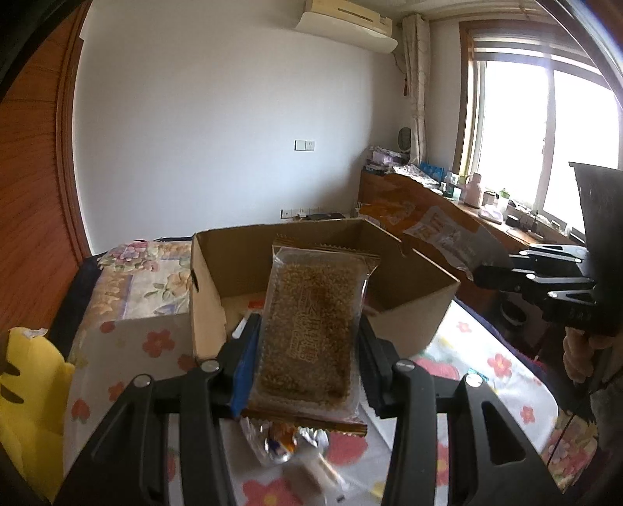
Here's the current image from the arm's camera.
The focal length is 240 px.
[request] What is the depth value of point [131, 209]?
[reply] 1.51 metres
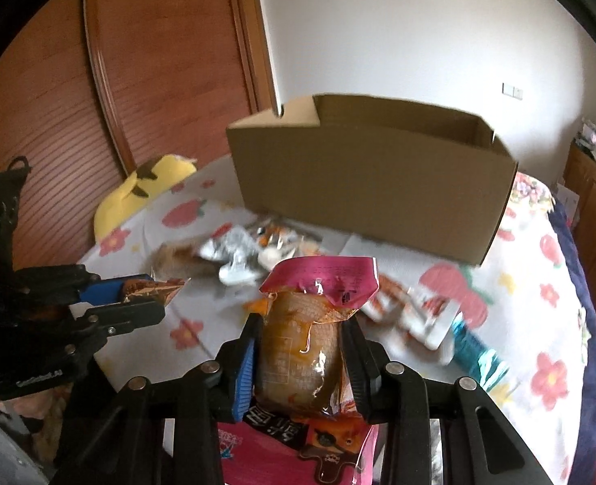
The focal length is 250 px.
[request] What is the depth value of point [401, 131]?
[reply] 0.18 metres
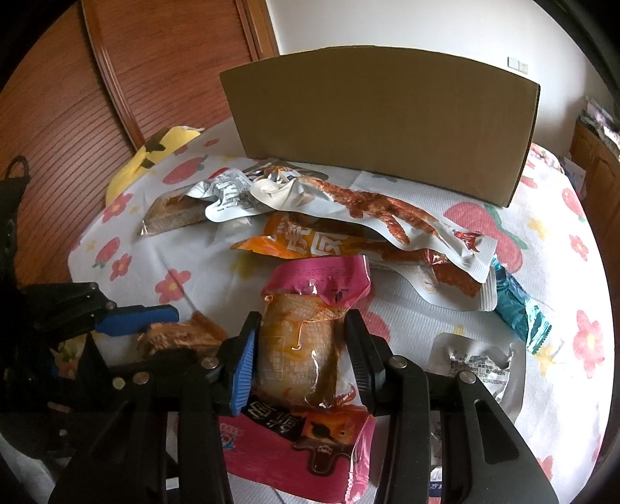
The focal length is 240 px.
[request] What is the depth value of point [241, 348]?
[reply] 0.09 metres
